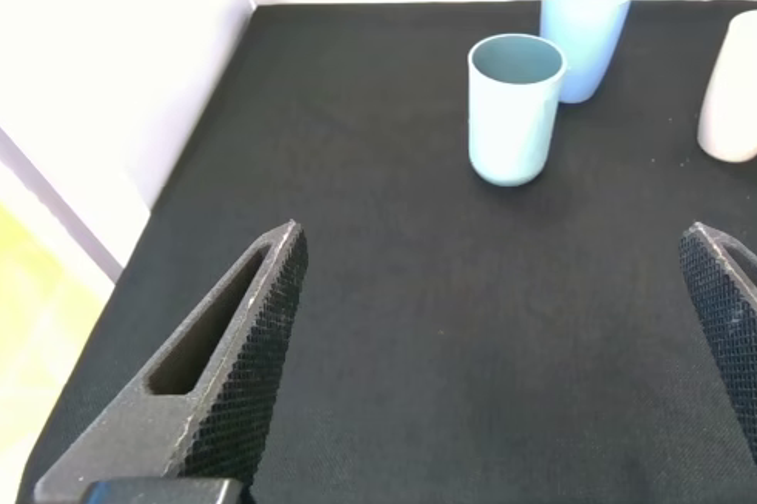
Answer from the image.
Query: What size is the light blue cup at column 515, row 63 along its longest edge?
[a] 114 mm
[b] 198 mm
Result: [a]
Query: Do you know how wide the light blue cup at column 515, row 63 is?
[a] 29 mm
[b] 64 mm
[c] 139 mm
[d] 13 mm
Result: [b]
